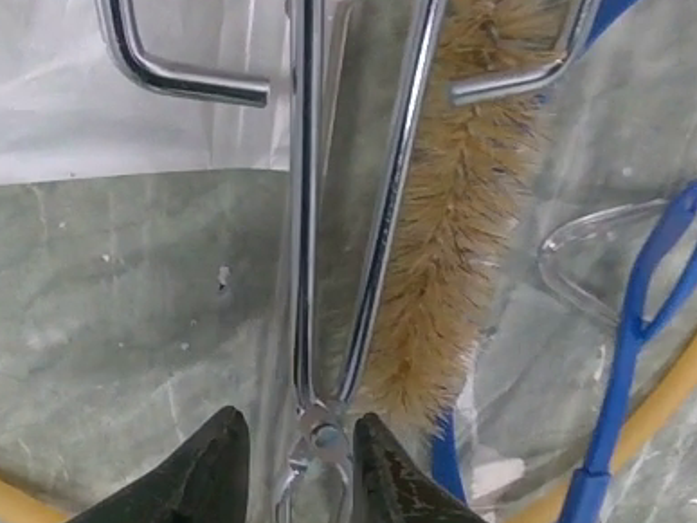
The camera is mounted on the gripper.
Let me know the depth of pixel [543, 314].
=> 185 millimeters
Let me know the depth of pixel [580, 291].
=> 186 millimeters
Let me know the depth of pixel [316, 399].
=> 162 millimeters
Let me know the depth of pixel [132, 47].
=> 114 millimeters
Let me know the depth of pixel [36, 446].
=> 158 millimeters
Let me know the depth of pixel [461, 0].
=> 138 millimeters
